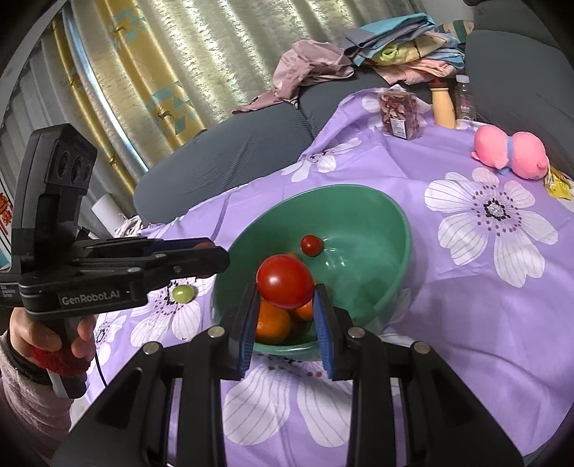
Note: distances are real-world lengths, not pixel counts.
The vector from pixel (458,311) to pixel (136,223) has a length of 1089 mm.
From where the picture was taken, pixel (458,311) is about 157 mm away.
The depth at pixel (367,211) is 240 mm.
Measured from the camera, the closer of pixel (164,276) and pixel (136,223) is pixel (164,276).
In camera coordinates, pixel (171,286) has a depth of 376 mm.
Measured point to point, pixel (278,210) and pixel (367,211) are 114 mm apart.
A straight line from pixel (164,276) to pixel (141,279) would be 23 mm long.
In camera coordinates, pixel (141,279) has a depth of 86 mm.
